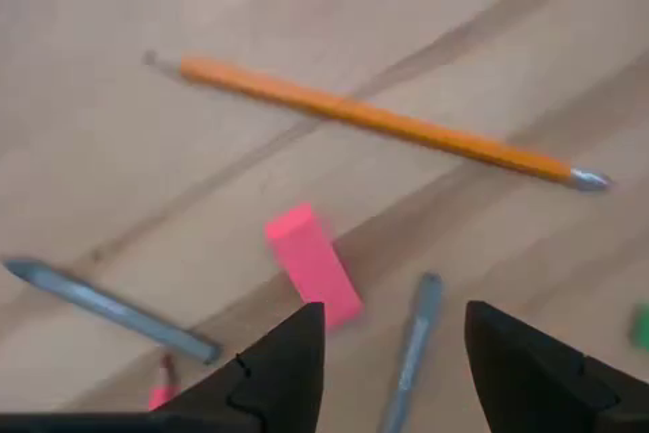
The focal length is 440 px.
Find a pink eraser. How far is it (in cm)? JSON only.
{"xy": [315, 265], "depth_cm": 18.3}
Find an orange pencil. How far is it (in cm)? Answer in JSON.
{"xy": [381, 123], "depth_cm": 17.4}
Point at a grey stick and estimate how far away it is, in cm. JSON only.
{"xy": [407, 355], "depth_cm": 19.1}
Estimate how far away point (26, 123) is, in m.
0.163
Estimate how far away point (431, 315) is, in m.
0.191
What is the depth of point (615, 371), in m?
0.069
